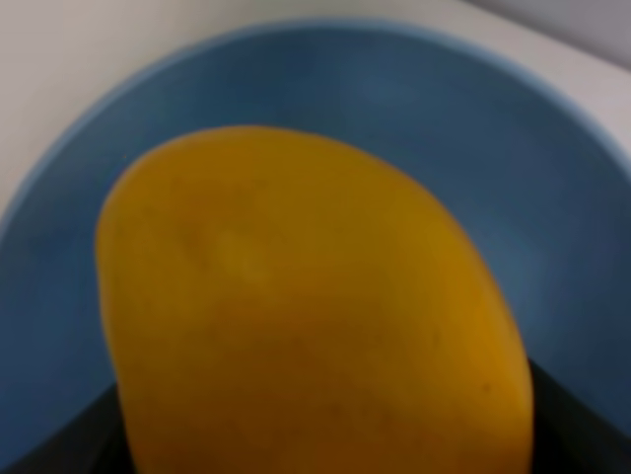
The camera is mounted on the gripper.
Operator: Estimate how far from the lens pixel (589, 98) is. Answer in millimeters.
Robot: 233 mm
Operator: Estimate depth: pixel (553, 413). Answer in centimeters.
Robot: 10 cm
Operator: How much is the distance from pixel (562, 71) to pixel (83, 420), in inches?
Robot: 9 in
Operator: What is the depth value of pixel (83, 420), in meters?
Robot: 0.09 m
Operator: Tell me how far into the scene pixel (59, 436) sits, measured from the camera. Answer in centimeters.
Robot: 8 cm
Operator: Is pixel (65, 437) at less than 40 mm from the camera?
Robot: no
